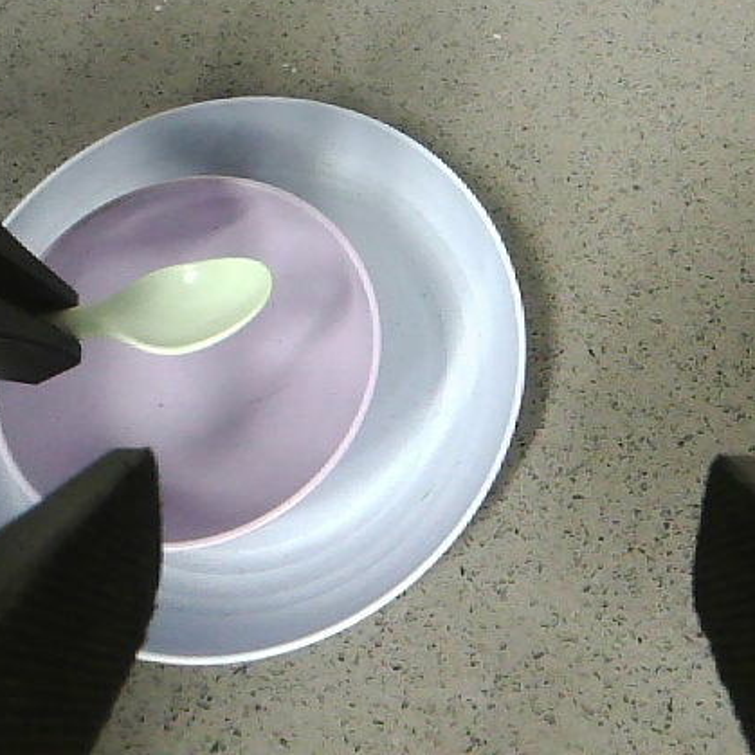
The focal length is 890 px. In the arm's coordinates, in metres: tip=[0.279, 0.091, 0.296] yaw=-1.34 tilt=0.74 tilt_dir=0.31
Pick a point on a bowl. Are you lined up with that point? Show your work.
Bowl: at (247, 420)
Spot straight below the gripper: (463, 595)
Gap right in the picture ~ -0.082 m
Gap up in the picture ~ 0.062 m
Picture right, in the arm's axes = (cos(yaw), sin(yaw)) = (cos(-1.34), sin(-1.34)) = (0.229, -0.973)
Picture up, in the arm's axes = (-sin(yaw), cos(yaw)) = (0.973, 0.229)
Move = gap right * picture right + gap up * picture up = -0.082 * (0.229, -0.973) + 0.062 * (0.973, 0.229) = (0.042, 0.094) m
Goal = tip + move = (0.279, 0.091) + (0.042, 0.094) = (0.321, 0.185) m
Length of the move = sqrt(0.042**2 + 0.094**2) = 0.103 m
Lined up (within 0.02 m)? 0.103 >= 0.02, so no
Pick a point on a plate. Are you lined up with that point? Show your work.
Plate: at (263, 593)
Spot straight below the gripper: (463, 595)
Gap right in the picture ~ -0.069 m
Gap up in the picture ~ 0.000 m
Picture right, in the arm's axes = (cos(yaw), sin(yaw)) = (cos(-1.34), sin(-1.34)) = (0.229, -0.973)
Picture up, in the arm's axes = (-sin(yaw), cos(yaw)) = (0.973, 0.229)
Move = gap right * picture right + gap up * picture up = -0.069 * (0.229, -0.973) + 0.000 * (0.973, 0.229) = (-0.016, 0.067) m
Goal = tip + move = (0.279, 0.091) + (-0.016, 0.067) = (0.263, 0.158) m
Length of the move = sqrt((-0.016)**2 + 0.067**2) = 0.069 m
Lined up (within 0.02 m)? 0.069 >= 0.02, so no
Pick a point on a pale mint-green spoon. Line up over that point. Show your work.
Pale mint-green spoon: at (179, 309)
Spot straight below the gripper: (463, 595)
Gap right in the picture ~ -0.095 m
Gap up in the picture ~ 0.088 m
Picture right, in the arm's axes = (cos(yaw), sin(yaw)) = (cos(-1.34), sin(-1.34)) = (0.229, -0.973)
Picture up, in the arm's axes = (-sin(yaw), cos(yaw)) = (0.973, 0.229)
Move = gap right * picture right + gap up * picture up = -0.095 * (0.229, -0.973) + 0.088 * (0.973, 0.229) = (0.064, 0.113) m
Goal = tip + move = (0.279, 0.091) + (0.064, 0.113) = (0.343, 0.204) m
Length of the move = sqrt(0.064**2 + 0.113**2) = 0.130 m
Lined up before the move (within 0.02 m)? 0.130 >= 0.02, so no
